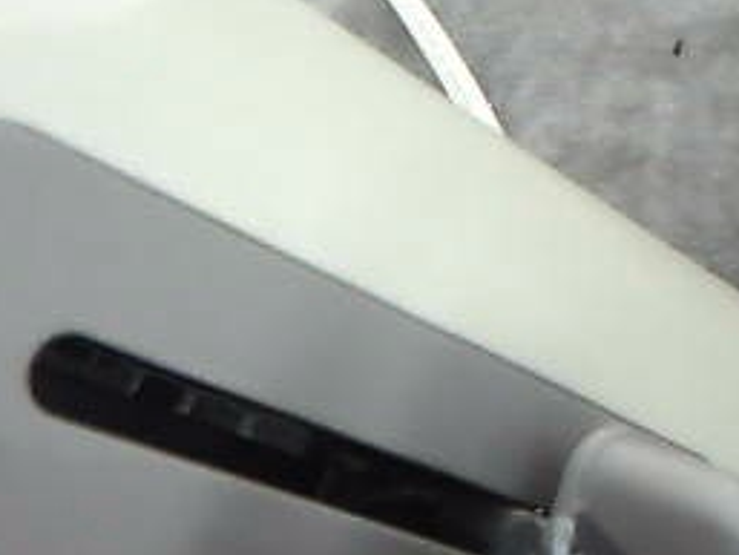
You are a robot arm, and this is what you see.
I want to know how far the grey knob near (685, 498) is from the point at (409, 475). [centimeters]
3.6

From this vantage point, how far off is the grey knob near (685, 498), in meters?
0.153

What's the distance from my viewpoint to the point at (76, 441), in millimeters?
115

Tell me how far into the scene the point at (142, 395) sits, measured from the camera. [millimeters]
124

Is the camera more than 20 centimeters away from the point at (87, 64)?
No.

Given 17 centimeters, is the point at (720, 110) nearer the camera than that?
No.

